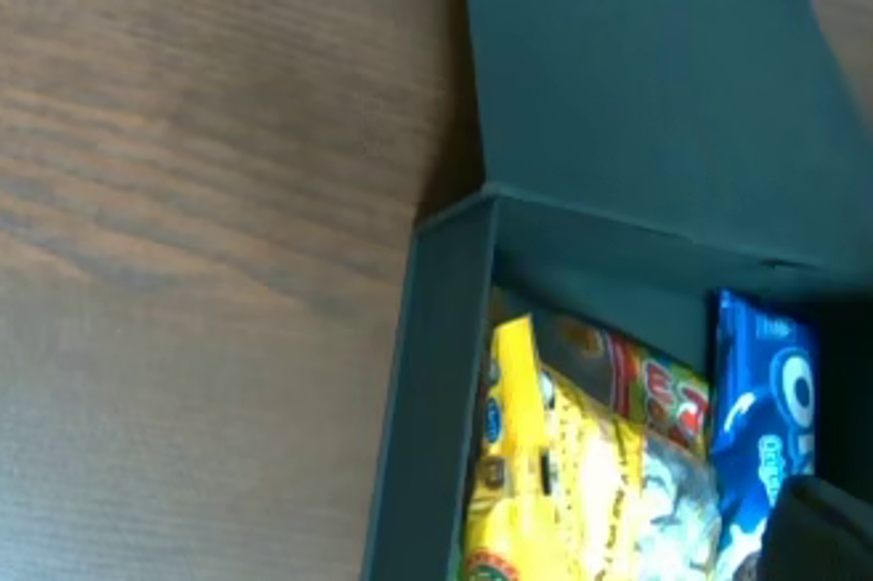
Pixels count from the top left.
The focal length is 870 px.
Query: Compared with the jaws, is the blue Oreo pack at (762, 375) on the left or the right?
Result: Right.
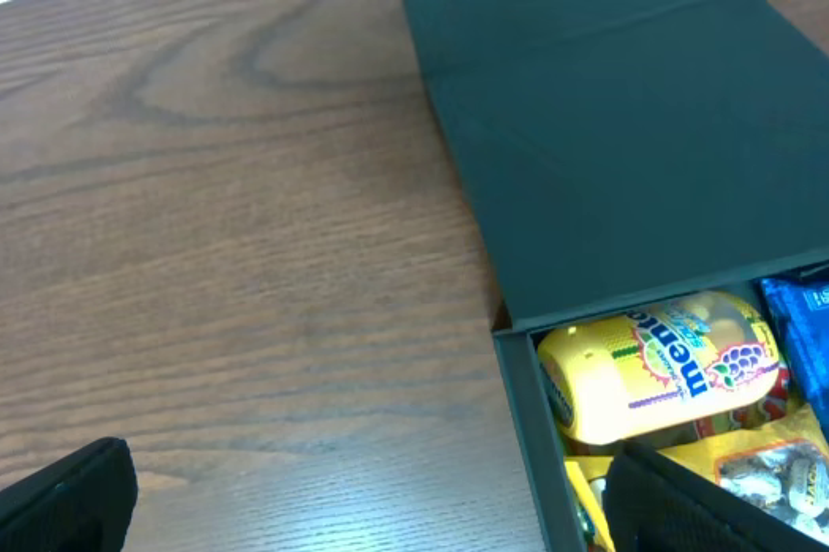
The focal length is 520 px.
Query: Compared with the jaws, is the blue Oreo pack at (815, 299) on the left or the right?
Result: Right.
